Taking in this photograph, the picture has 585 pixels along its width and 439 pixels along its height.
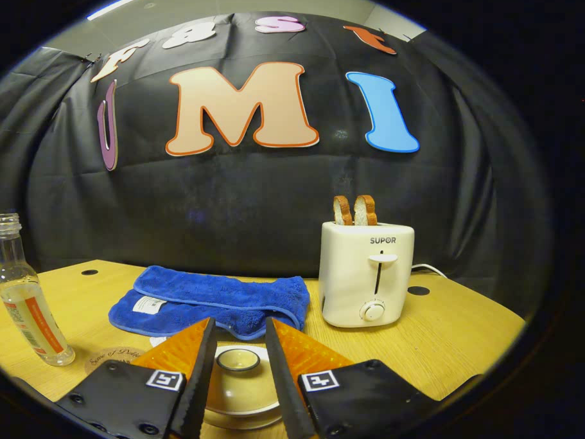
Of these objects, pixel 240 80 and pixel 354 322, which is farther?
pixel 240 80

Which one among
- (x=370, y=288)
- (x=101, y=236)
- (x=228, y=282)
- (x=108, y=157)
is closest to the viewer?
(x=370, y=288)

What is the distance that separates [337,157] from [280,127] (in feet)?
0.520

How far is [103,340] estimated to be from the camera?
0.470 ft

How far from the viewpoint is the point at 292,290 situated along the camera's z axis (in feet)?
1.052

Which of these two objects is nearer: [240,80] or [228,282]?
[228,282]

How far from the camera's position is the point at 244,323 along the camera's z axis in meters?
0.239

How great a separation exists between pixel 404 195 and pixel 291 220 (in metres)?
0.309

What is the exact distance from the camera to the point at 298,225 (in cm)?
48.8

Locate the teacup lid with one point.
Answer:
[238, 371]

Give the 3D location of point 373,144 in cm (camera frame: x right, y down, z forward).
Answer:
(21.5, -21.4, 46.4)

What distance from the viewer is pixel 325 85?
0.447 metres

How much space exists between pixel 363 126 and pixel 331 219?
289 mm

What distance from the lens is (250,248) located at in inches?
19.57

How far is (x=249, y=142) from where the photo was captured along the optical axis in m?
0.451

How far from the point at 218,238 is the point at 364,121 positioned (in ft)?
1.696

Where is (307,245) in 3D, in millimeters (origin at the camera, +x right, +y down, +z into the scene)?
(38, 71, 497)

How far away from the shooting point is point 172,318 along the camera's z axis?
23.5cm
